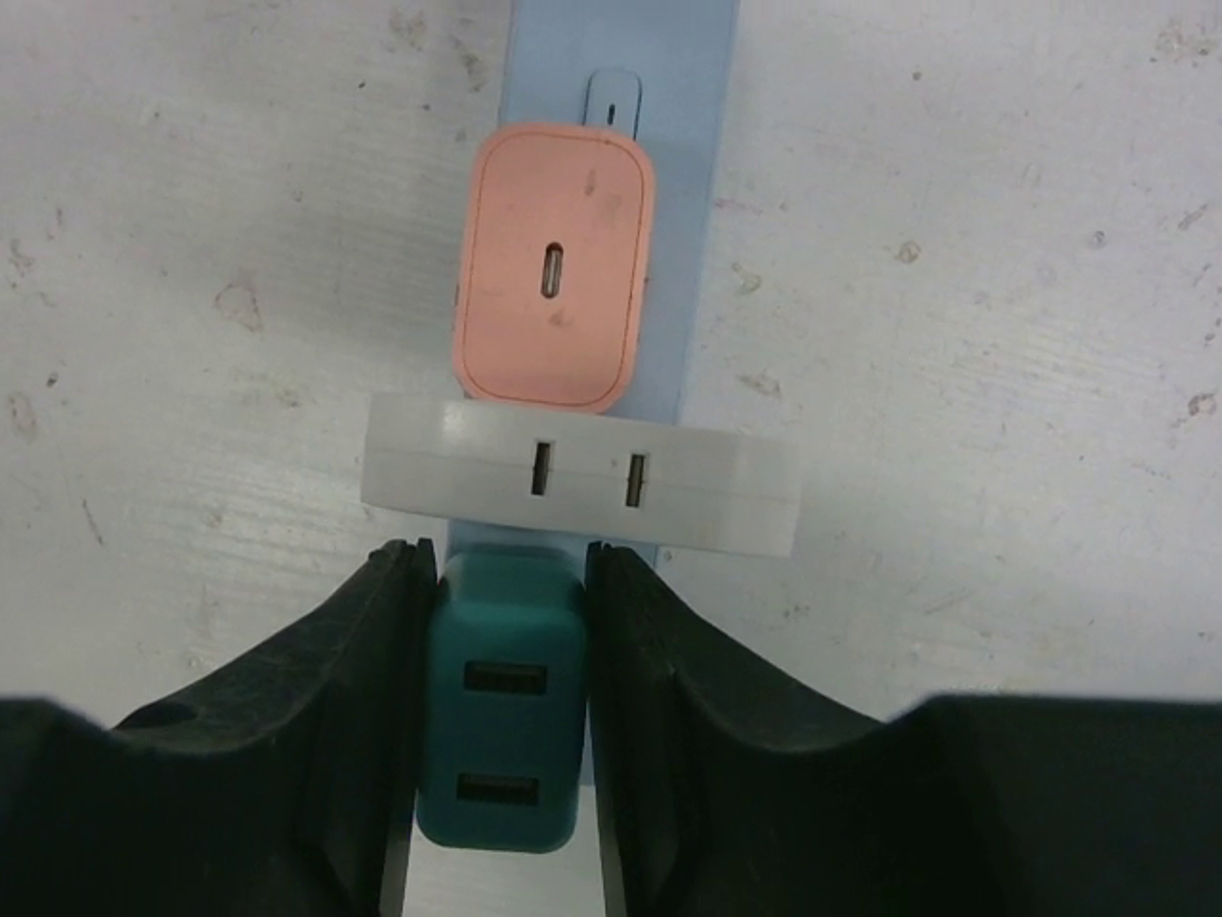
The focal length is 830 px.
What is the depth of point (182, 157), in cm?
19.0
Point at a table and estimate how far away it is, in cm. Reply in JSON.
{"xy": [102, 287], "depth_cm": 19.3}
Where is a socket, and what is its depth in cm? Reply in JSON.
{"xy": [613, 96], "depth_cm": 16.0}
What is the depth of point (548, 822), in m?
0.127
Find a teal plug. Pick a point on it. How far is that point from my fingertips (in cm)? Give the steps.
Where the fingertips would meet: at (505, 559), depth ≈ 14.9 cm
Teal plug: at (499, 736), depth ≈ 12.5 cm
Forward = object depth − fingertip depth = 12.5 − 14.9 = -2.4 cm
Right of the fingertips ≈ -0.1 cm
Down from the fingertips ≈ 2.4 cm
Distance = √(forward² + right² + down²) = √((-2.4)² + (-0.1)² + 2.4²) = 3.4 cm
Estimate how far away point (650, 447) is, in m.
0.112
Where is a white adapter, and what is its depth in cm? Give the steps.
Pixel: (577, 478)
Edges: (366, 446), (799, 504)
Size in the image = √((799 − 366)² + (504 − 446)²) = 437 px
True size ≈ 6.0 cm
Distance = focal length × true size ÷ size in the image = 830 × 6.0 ÷ 437 = 11.4 cm
